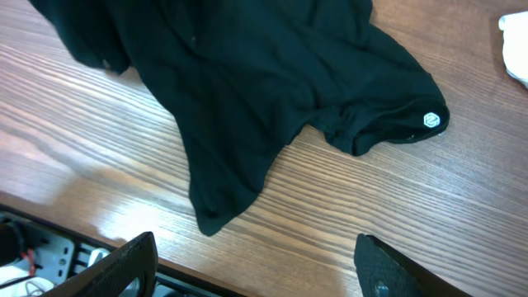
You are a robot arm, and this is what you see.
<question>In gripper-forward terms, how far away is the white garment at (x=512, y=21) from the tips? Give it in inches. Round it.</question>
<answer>11</answer>
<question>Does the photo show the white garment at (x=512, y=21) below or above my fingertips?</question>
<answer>Above</answer>
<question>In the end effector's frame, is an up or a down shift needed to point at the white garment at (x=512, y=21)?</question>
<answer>up</answer>
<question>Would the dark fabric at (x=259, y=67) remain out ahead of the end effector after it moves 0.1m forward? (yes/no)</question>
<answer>Yes</answer>
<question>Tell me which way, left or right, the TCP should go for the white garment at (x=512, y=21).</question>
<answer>right</answer>
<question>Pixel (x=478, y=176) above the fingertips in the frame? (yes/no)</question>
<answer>Yes</answer>
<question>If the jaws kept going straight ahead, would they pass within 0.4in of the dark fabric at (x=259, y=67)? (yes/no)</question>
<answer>No</answer>
